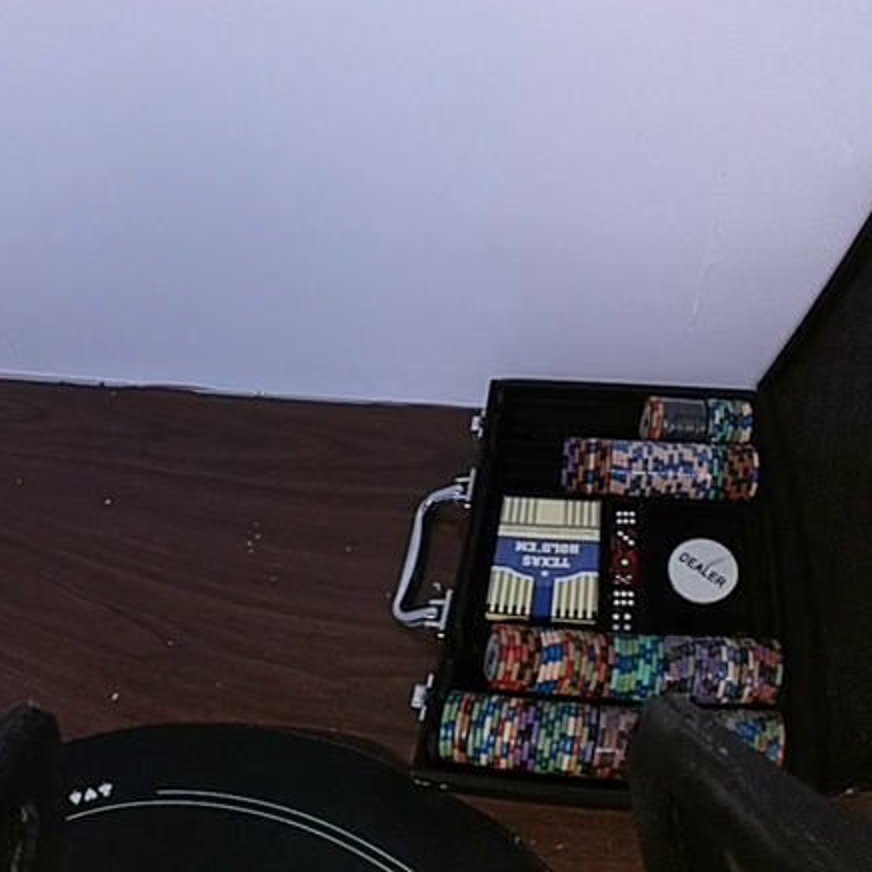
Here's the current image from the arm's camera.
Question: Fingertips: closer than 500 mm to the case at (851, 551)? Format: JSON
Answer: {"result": true}

